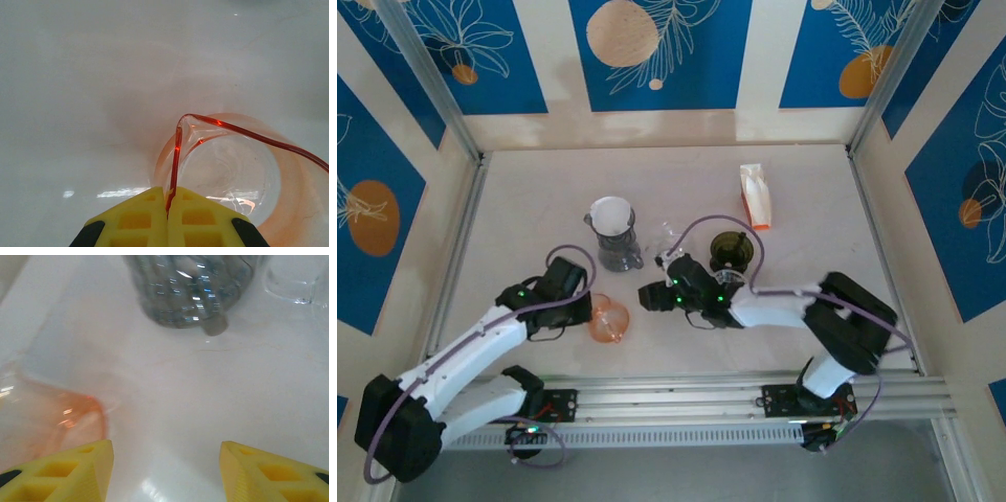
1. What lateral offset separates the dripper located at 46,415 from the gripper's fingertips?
I'd say 14.4 cm left.
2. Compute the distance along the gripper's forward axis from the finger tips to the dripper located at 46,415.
Looks like 12.6 cm.
